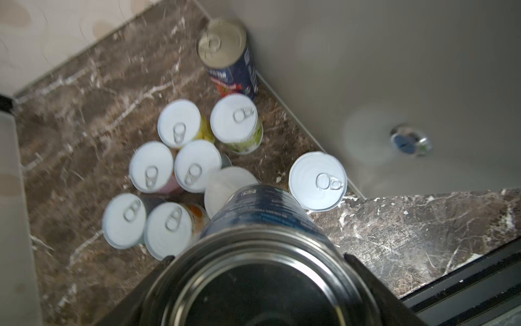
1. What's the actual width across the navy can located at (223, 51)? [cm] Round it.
7 centimeters
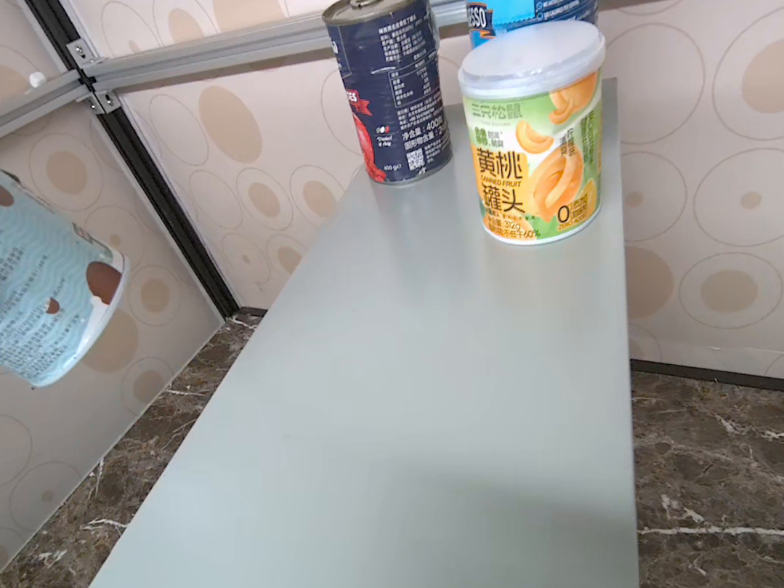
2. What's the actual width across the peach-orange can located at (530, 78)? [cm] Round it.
7 centimeters
